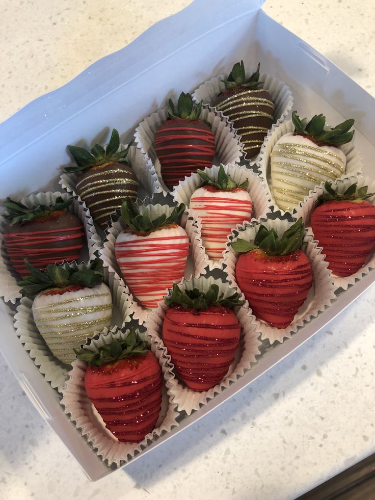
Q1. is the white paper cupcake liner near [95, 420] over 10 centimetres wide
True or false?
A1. False.

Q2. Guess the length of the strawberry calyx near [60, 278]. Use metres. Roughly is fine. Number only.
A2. 0.04

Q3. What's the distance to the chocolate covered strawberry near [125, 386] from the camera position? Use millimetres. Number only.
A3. 293

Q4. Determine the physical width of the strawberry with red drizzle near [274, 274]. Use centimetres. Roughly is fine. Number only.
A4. 4

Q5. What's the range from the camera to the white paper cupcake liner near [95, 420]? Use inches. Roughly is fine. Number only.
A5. 13

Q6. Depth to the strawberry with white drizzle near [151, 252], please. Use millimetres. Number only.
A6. 331

